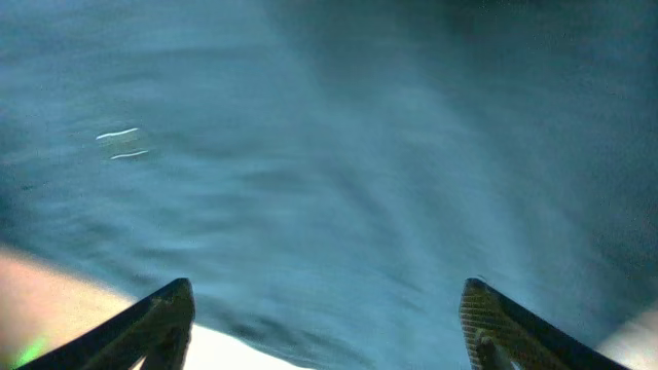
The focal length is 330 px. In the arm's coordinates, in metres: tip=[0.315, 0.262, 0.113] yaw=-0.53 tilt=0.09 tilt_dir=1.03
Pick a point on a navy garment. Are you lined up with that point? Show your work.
Navy garment: at (398, 144)
Spot straight below the gripper: (326, 170)
Offset right in the image ≈ 0.045 m
Offset up in the image ≈ 0.018 m
Image right, in the arm's axes = (cos(yaw), sin(yaw)) = (cos(-0.53), sin(-0.53)) = (0.863, -0.506)
Image up, in the arm's axes = (-sin(yaw), cos(yaw)) = (0.506, 0.863)
Move = offset right · image right + offset up · image up = 0.045 · (0.863, -0.506) + 0.018 · (0.506, 0.863) = (0.048, -0.007) m
New position = tip + move = (0.315, 0.262) + (0.048, -0.007) = (0.363, 0.255) m
Length of the move = √(0.048² + (-0.007)²) = 0.049 m
Lined up (within 0.02 m)? 0.049 ≥ 0.02, so no
